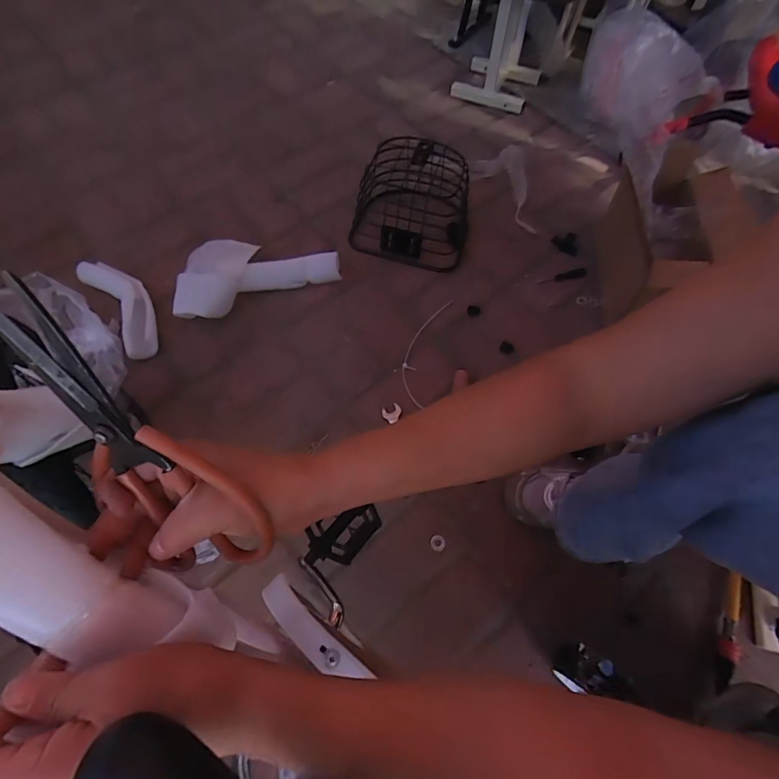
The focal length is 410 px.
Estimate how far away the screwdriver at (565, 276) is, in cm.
82.1
